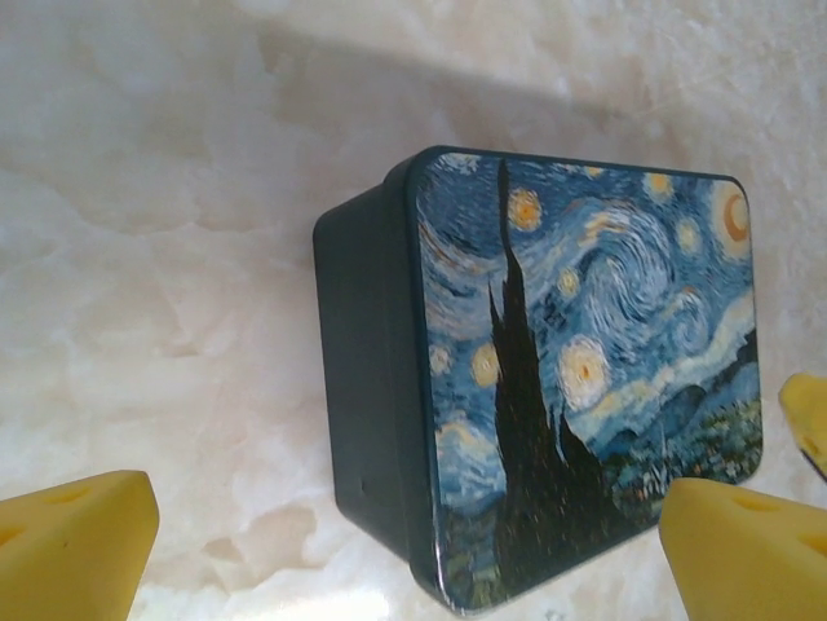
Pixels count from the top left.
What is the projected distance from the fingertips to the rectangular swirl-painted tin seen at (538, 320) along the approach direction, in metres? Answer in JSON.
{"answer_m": 0.066}
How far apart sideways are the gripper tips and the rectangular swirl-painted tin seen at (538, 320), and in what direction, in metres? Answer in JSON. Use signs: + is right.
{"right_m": 0.038}
